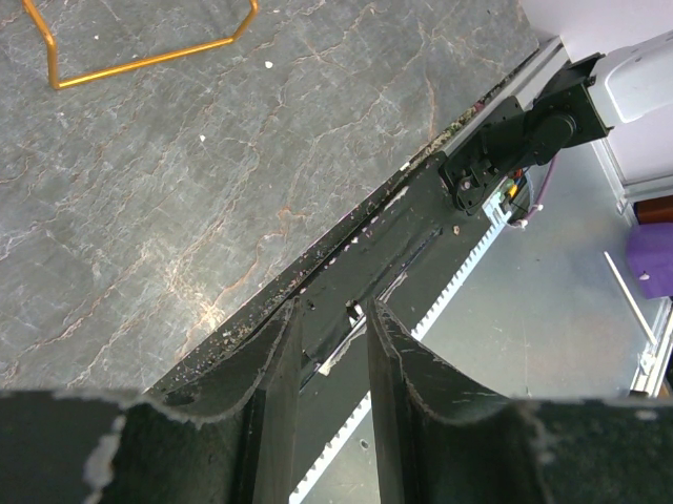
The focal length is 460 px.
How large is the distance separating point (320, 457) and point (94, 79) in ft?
1.103

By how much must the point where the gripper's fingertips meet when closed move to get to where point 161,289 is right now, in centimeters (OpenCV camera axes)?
(-12.4, 0.8, 17.6)

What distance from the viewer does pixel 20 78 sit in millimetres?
291

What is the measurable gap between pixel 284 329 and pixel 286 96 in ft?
1.100

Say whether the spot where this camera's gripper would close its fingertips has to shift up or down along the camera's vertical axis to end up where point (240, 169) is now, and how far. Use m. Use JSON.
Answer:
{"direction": "up", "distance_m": 0.086}

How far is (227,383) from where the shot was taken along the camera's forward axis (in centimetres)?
8.2

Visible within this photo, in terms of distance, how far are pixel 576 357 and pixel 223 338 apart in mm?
513

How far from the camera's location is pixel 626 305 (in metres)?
0.735

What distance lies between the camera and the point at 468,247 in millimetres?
522

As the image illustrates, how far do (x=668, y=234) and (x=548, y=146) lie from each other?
425 millimetres

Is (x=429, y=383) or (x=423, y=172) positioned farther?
(x=423, y=172)

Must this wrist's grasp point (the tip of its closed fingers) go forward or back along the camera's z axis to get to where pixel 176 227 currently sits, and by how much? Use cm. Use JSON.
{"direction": "forward", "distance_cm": 18.7}

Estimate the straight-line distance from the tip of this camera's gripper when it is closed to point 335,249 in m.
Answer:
0.270

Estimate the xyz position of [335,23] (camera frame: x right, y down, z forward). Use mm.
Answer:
(-1, -227, 451)

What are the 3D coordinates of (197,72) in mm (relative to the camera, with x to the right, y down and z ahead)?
(-110, -142, 361)

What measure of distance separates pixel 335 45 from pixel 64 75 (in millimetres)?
246

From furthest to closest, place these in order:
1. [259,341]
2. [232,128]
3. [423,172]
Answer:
[423,172], [232,128], [259,341]

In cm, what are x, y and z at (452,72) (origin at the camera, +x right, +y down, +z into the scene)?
(14.1, -21.8, 55.0)

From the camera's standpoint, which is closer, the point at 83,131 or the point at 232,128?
the point at 83,131

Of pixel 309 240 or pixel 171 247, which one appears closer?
pixel 171 247

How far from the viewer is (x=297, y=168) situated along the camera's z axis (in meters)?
0.405

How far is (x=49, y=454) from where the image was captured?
31 mm

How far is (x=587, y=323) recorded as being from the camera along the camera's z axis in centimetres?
65.4

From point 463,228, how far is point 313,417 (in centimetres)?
27.2

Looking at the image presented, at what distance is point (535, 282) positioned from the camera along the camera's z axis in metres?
0.592

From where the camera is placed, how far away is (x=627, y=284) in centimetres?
74.0

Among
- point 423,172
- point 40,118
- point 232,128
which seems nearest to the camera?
point 40,118
